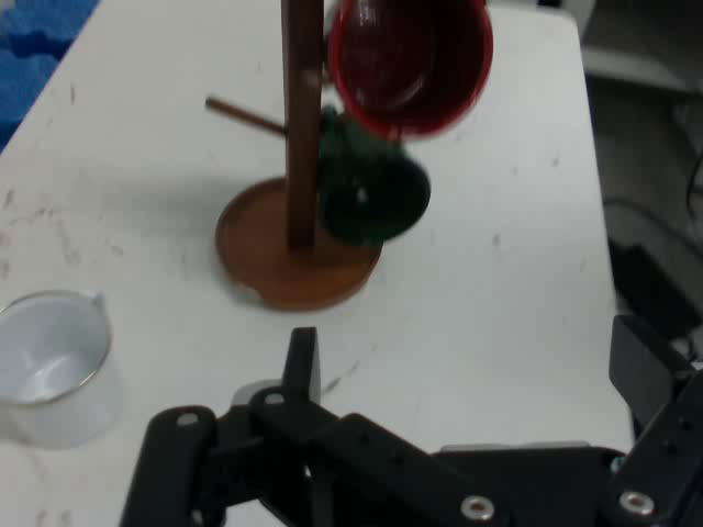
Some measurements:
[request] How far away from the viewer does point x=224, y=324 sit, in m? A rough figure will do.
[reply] approximately 0.54 m
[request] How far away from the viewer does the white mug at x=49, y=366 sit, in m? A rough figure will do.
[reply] approximately 0.50 m
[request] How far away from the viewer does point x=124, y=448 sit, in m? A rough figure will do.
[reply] approximately 0.47 m
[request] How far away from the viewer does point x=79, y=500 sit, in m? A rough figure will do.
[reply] approximately 0.45 m
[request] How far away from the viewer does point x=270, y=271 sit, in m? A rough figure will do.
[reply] approximately 0.55 m
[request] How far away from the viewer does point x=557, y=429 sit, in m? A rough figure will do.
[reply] approximately 0.51 m
